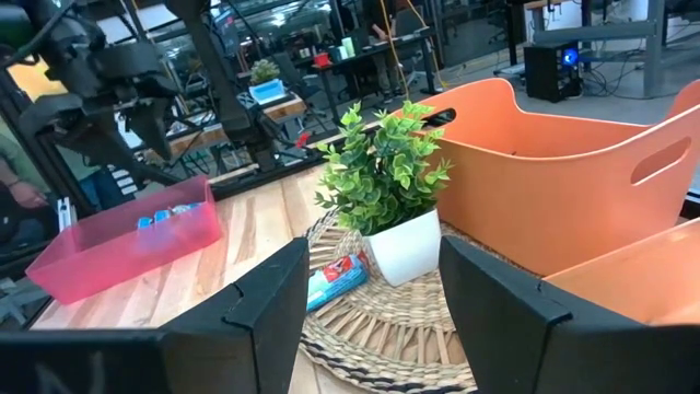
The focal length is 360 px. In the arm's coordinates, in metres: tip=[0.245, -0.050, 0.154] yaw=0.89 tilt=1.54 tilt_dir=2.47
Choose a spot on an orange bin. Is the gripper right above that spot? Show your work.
Orange bin: at (570, 185)
Spot straight below the gripper: below the picture
Error right in the picture ~ 0.122 m
Error up in the picture ~ 0.126 m
Picture right, in the arm's axes = (cos(yaw), sin(yaw)) = (cos(0.89), sin(0.89)) = (0.629, 0.777)
Picture up, in the arm's axes = (-sin(yaw), cos(yaw)) = (-0.777, 0.629)
Move = error right * picture right + error up * picture up = 0.122 * (0.629, 0.777) + 0.126 * (-0.777, 0.629) = (-0.021, 0.174) m
Goal = tip + move = (0.245, -0.050) + (-0.021, 0.174) = (0.224, 0.124) m
Length of the move = sqrt((-0.021)**2 + 0.174**2) = 0.175 m
Lined up (within 0.02 m)? 0.175 >= 0.02, so no
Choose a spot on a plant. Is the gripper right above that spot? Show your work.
Plant: at (380, 181)
Spot straight below the gripper: below the picture
Error right in the picture ~ 0.001 m
Error up in the picture ~ 0.177 m
Picture right, in the arm's axes = (cos(yaw), sin(yaw)) = (cos(0.89), sin(0.89)) = (0.629, 0.777)
Picture up, in the arm's axes = (-sin(yaw), cos(yaw)) = (-0.777, 0.629)
Move = error right * picture right + error up * picture up = 0.001 * (0.629, 0.777) + 0.177 * (-0.777, 0.629) = (-0.137, 0.112) m
Goal = tip + move = (0.245, -0.050) + (-0.137, 0.112) = (0.108, 0.062) m
Length of the move = sqrt((-0.137)**2 + 0.112**2) = 0.177 m
Lined up (within 0.02 m)? 0.177 >= 0.02, so no
